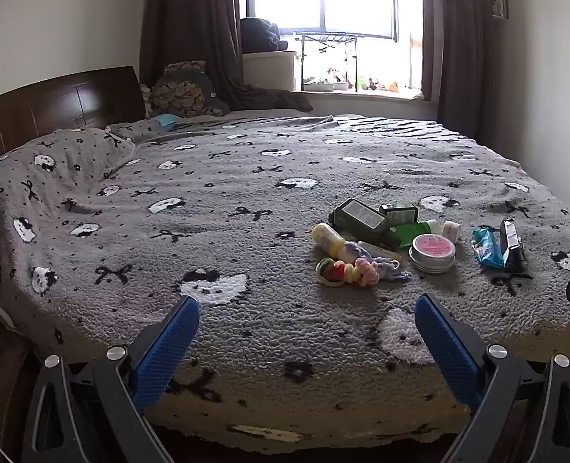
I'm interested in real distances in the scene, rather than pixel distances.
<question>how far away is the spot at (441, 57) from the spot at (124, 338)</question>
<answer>212.3 cm</answer>
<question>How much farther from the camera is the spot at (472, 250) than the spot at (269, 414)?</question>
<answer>10.6 cm</answer>
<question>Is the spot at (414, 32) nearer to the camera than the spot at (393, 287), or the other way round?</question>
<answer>the spot at (393, 287)</answer>
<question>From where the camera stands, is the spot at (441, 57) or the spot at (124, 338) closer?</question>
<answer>the spot at (124, 338)</answer>
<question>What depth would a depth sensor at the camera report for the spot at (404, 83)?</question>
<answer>186.4 cm</answer>
